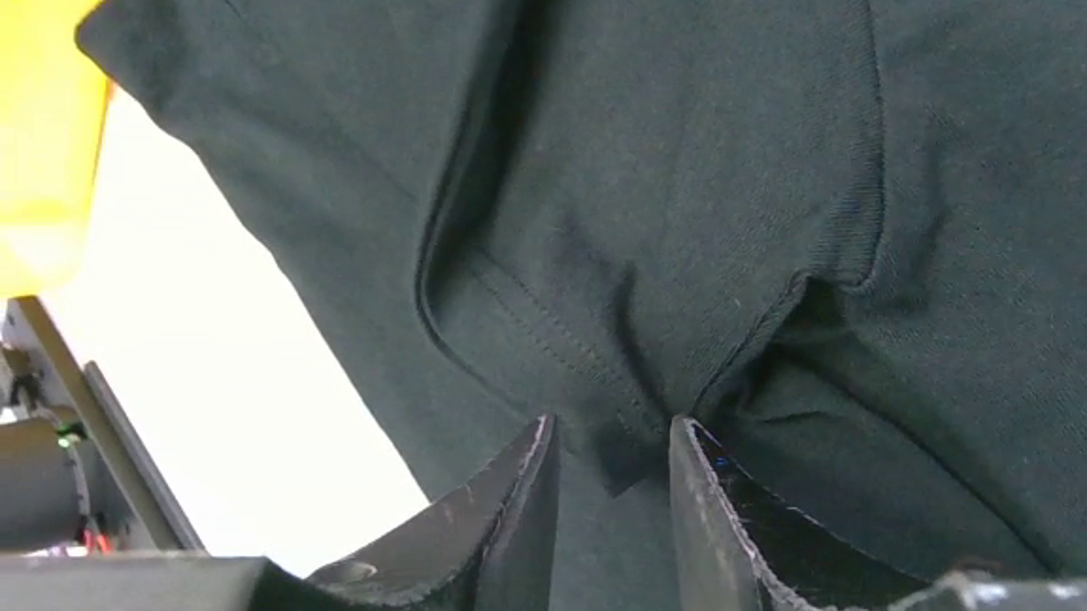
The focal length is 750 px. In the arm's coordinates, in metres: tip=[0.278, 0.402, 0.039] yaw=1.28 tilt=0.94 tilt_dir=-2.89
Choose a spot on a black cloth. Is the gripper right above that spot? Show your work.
Black cloth: pixel (816, 166)
Where the gripper would land: (628, 431)
Offset right in the image ≈ 0.038 m
Offset up in the image ≈ 0.052 m
Image right, in the arm's axes = (cos(yaw), sin(yaw)) = (cos(1.28), sin(1.28)) = (0.287, 0.958)
Image up, in the arm's axes = (-sin(yaw), cos(yaw)) = (-0.958, 0.287)
Move = offset right * image right + offset up * image up = 0.038 * (0.287, 0.958) + 0.052 * (-0.958, 0.287) = (-0.039, 0.051) m
New position = tip + move = (0.278, 0.402) + (-0.039, 0.051) = (0.239, 0.453) m
Distance to move = sqrt((-0.039)^2 + 0.051^2) = 0.064 m
Lined up (within 0.02 m)? 0.064 >= 0.02, so no
